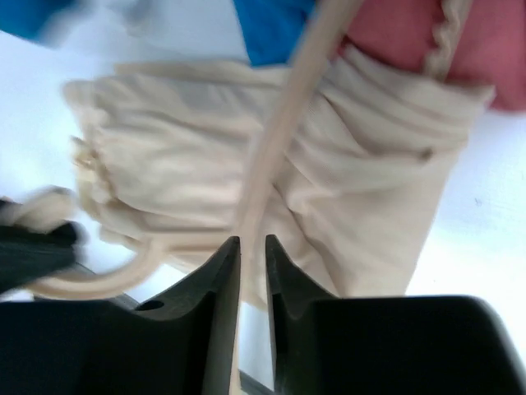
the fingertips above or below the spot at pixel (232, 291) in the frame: above
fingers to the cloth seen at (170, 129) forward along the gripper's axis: 164 millimetres
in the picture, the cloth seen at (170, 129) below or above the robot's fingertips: above
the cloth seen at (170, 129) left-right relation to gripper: left
